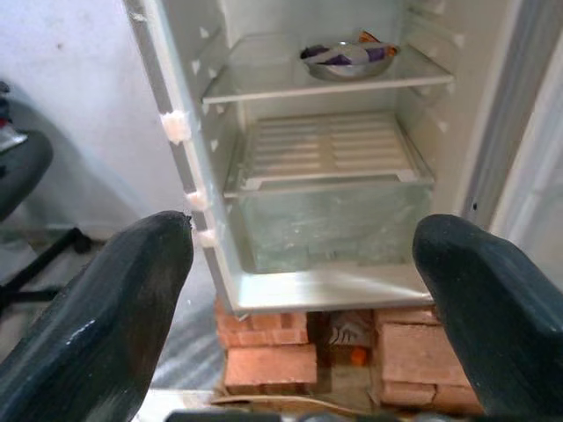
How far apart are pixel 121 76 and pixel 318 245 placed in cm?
63.5

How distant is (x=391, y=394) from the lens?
0.730 meters

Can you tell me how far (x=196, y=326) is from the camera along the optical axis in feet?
3.248

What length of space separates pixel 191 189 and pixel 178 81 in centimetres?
15.6

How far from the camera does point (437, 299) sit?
9.1 cm

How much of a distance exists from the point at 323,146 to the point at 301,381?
1.701ft

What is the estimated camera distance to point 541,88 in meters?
0.359

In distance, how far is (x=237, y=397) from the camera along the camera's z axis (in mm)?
789

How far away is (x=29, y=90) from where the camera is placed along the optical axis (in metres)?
0.901

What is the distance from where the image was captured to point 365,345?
35.67 inches

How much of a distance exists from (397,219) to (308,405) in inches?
18.07

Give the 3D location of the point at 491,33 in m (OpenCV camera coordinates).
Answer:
(0.256, -0.221, 0.435)

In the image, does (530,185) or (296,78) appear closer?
(530,185)

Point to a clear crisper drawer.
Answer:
(330,224)

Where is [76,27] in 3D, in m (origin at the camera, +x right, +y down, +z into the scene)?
(-0.474, -0.425, 0.810)

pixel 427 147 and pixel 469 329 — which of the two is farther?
pixel 427 147

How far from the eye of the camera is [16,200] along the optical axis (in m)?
0.804

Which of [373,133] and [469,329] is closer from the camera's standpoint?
[469,329]

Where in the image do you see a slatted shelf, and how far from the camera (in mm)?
(325, 145), 717 mm
